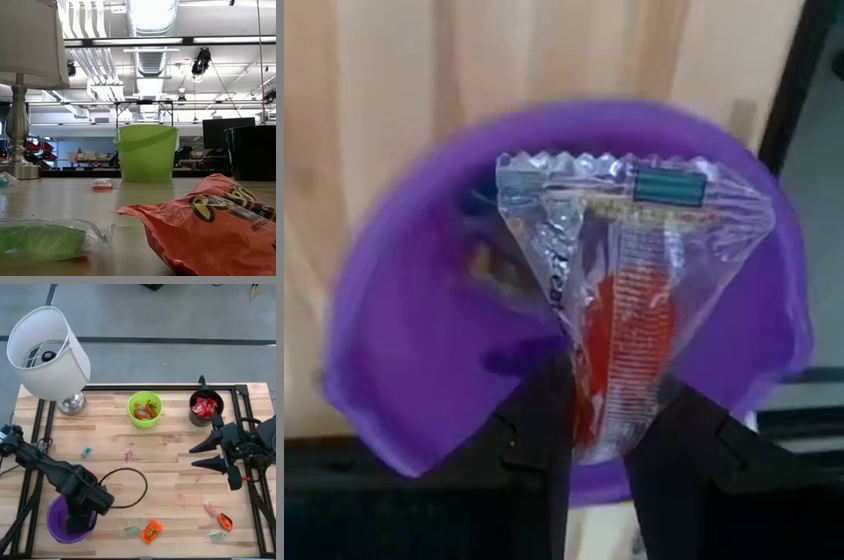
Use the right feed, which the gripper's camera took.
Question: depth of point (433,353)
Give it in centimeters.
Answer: I'd estimate 23.0 centimeters.

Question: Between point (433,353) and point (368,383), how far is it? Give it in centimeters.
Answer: Approximately 6.3 centimeters.

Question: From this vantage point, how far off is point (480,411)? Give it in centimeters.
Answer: 23.2 centimeters, roughly.

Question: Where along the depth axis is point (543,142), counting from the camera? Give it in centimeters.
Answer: The camera is 13.6 centimeters from point (543,142).

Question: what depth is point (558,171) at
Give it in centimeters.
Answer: It's about 9.1 centimeters away.

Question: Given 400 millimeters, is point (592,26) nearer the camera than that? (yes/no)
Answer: yes

